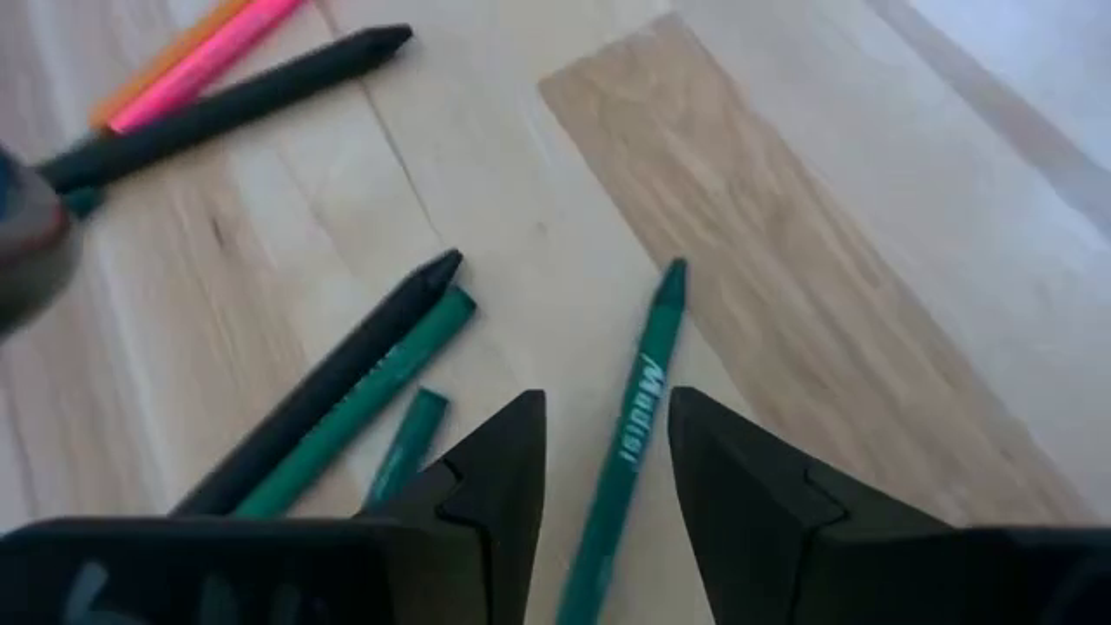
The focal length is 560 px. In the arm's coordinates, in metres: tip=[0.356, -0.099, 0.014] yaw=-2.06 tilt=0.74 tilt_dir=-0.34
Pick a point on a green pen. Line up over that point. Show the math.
Green pen: pixel (657, 328)
Going straight down, the gripper lands at: (615, 429)
Offset right in the picture ≈ 0.011 m
Offset up in the picture ≈ 0.022 m
Picture right, in the arm's axes = (cos(yaw), sin(yaw)) = (cos(-2.06), sin(-2.06)) = (-0.470, -0.883)
Picture up, in the arm's axes = (-sin(yaw), cos(yaw)) = (0.883, -0.470)
Move = offset right × picture right + offset up × picture up = 0.011 × (-0.470, -0.883) + 0.022 × (0.883, -0.470) = (0.014, -0.020) m
Target = tip + move = (0.356, -0.099) + (0.014, -0.020) = (0.370, -0.119) m
Distance to move = √(0.014² + (-0.020)²) = 0.024 m
Lined up before the move (within 0.02 m)? 0.024 ≥ 0.02, so no
